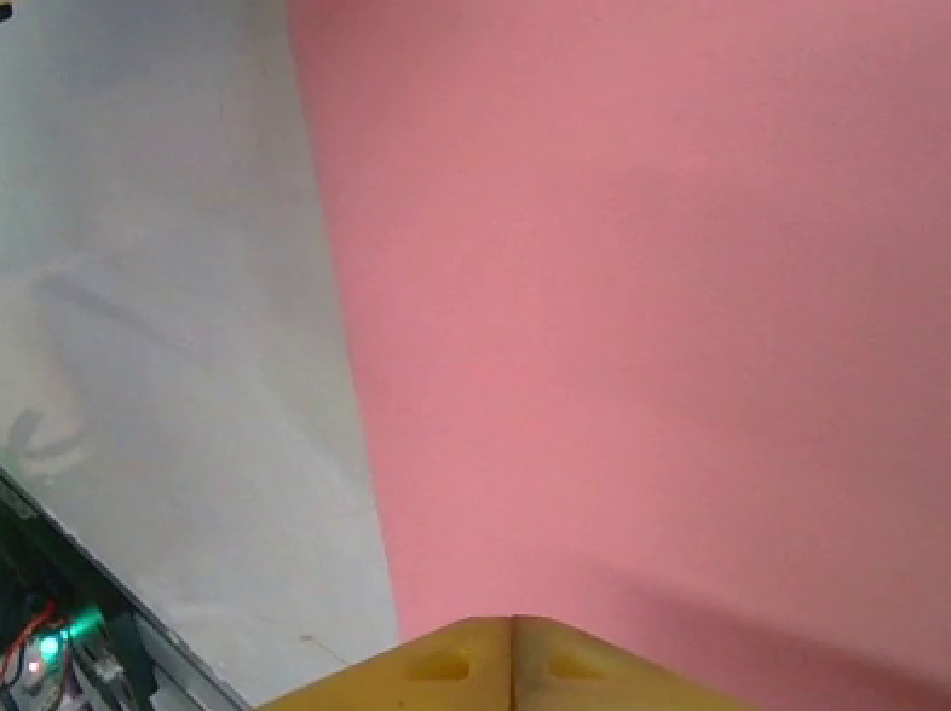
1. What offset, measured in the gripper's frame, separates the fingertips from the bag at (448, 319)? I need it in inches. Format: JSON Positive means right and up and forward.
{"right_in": null, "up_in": null, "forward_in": null}
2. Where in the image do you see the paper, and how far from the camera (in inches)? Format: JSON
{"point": [698, 177], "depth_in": 3.8}
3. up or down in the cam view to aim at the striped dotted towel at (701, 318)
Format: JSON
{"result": null}
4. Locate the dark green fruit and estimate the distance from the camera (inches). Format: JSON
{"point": null, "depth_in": null}
